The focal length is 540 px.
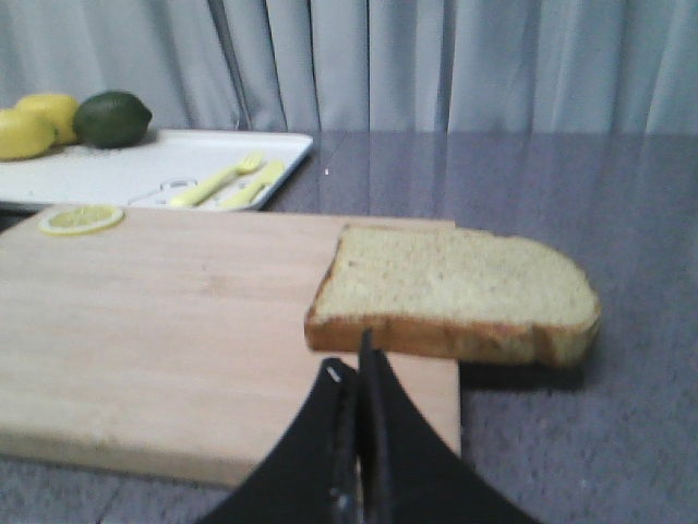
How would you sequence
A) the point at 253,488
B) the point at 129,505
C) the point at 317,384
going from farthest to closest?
the point at 129,505 > the point at 317,384 > the point at 253,488

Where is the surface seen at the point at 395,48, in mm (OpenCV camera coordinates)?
(65, -261, 701)

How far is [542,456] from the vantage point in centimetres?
22.0

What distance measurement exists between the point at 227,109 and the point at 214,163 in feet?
0.657

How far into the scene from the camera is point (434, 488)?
0.068 m

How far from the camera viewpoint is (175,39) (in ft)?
2.493

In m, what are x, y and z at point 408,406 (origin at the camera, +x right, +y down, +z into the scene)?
(0.011, 0.026, 0.090)

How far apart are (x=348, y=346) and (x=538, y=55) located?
0.577 meters

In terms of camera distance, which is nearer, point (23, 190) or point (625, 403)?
point (625, 403)

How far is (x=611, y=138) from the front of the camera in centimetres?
70.6

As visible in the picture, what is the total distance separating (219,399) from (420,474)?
17.7 centimetres

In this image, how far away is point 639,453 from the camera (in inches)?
8.65

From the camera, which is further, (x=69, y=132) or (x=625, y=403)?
(x=69, y=132)

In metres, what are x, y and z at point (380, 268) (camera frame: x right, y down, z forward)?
(0.019, 0.010, 0.302)

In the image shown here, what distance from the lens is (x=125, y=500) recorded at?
20.7 cm

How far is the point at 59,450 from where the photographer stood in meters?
0.220

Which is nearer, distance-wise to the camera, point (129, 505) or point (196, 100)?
point (129, 505)

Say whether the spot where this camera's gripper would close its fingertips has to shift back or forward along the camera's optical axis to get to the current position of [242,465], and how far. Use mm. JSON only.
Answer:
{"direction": "forward", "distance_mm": 89}

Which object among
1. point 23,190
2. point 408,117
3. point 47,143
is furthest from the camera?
point 408,117

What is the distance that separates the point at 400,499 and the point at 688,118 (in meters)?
0.785

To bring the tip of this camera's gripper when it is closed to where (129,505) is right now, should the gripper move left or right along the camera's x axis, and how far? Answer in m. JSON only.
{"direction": "left", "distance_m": 0.085}

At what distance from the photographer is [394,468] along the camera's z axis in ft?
0.239

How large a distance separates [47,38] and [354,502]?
34.86 inches

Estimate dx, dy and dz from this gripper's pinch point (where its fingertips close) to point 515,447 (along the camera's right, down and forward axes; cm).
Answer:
(6.7, 5.0, 10.8)

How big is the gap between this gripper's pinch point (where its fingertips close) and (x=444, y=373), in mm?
139

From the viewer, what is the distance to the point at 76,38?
2.528 feet

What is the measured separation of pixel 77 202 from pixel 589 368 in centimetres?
44.2
